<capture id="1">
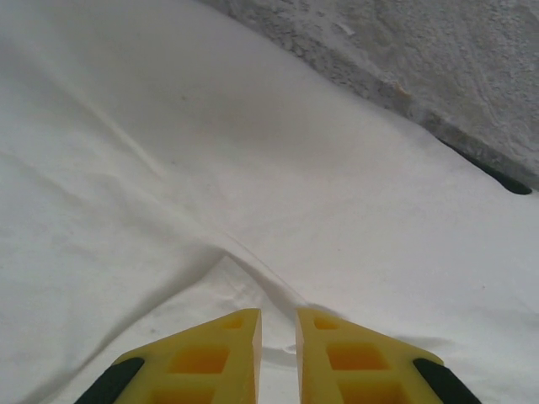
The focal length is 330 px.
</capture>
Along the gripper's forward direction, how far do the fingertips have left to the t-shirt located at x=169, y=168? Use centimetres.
about 6.9 centimeters
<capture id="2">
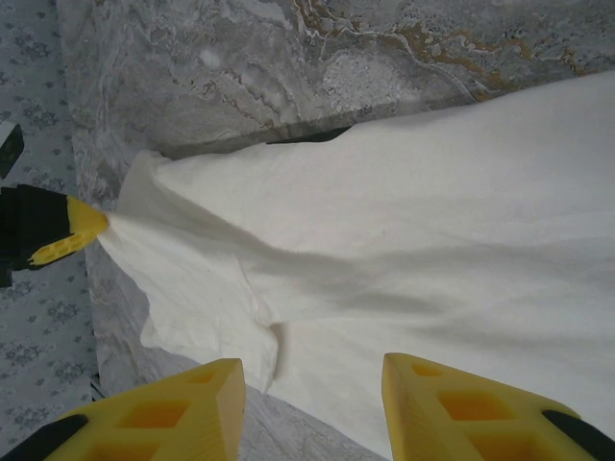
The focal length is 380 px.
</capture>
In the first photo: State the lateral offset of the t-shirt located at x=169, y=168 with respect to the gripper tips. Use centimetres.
left 4.8 centimeters
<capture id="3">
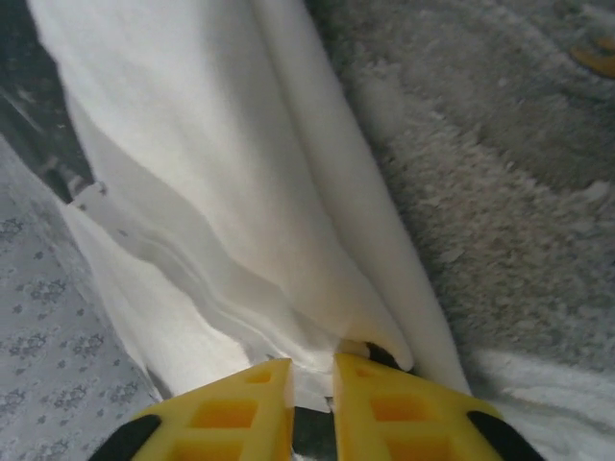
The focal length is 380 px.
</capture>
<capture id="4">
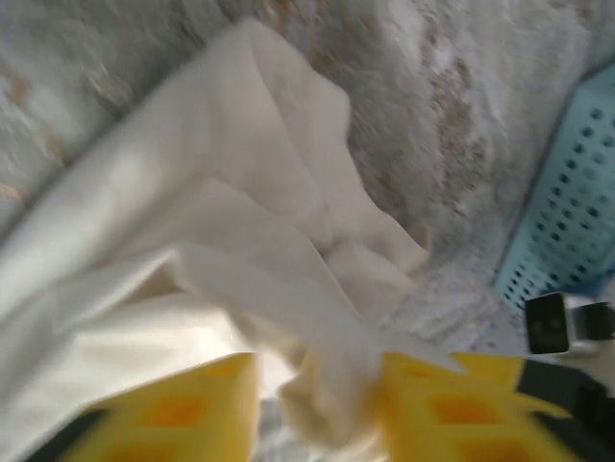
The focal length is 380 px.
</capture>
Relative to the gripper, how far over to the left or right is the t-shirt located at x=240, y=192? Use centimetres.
left 2.8 centimeters
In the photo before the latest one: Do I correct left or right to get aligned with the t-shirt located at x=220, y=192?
left
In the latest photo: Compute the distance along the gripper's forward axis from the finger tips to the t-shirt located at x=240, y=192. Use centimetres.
about 6.0 centimeters
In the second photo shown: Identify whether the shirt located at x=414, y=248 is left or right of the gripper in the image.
right
